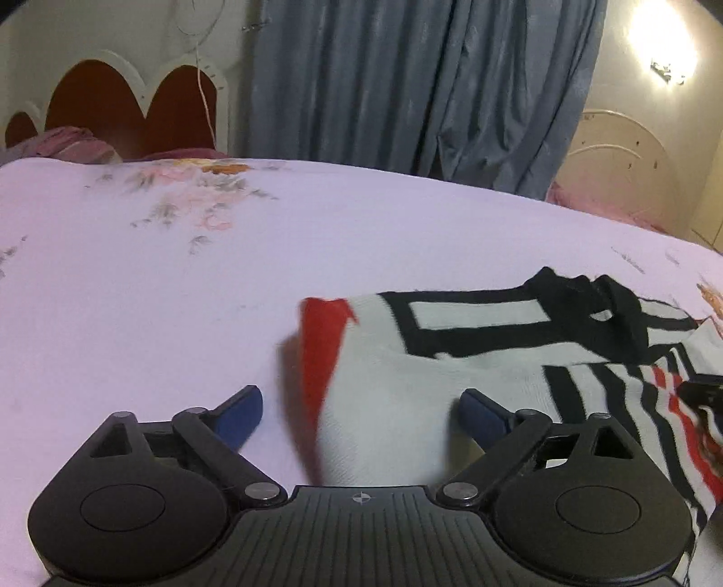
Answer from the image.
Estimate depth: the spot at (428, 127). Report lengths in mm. Roughly 1270 mm
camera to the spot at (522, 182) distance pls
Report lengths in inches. Roughly 53.8 in
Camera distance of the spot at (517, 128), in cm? Roughly 115.8 cm
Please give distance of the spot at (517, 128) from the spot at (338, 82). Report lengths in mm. Roughly 761 mm
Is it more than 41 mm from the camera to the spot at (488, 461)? Yes
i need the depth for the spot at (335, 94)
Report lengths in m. Roughly 1.151 m
